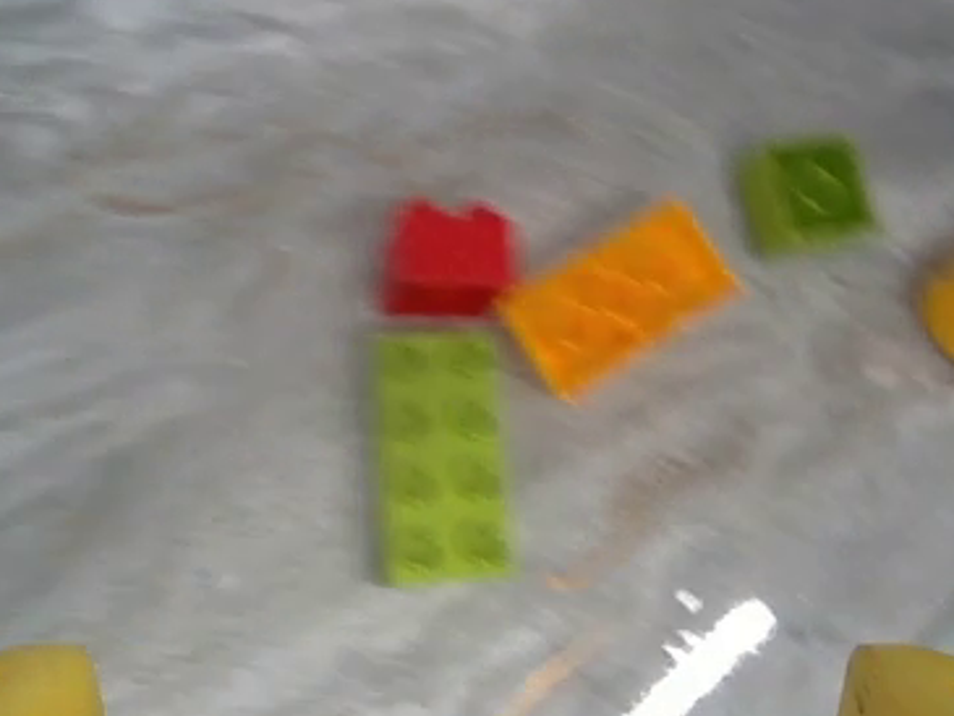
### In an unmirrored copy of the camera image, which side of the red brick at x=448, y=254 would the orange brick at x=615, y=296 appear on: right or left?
Right.

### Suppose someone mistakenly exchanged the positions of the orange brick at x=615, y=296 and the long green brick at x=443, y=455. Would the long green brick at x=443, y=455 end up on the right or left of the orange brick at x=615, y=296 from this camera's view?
Right.

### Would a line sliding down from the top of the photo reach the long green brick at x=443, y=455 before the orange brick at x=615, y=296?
No.

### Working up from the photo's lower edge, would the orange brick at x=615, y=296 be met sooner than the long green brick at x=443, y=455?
No.

